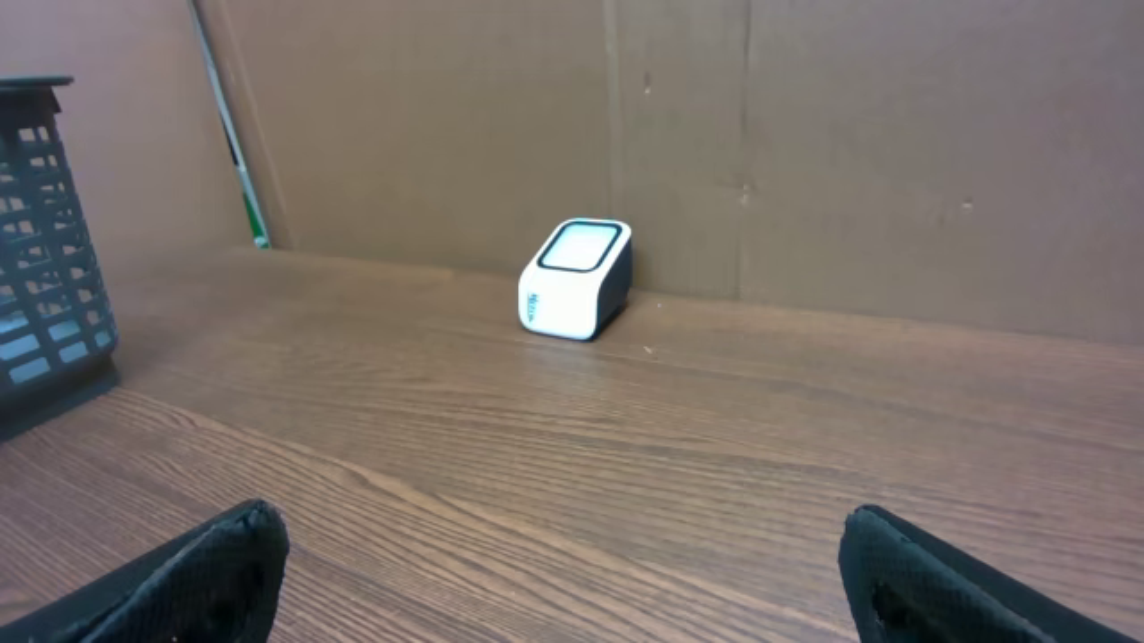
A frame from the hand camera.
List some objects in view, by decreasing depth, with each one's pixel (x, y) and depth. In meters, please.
white and black device: [580, 279]; 0.564 m
gray plastic basket: [56, 318]; 0.501 m

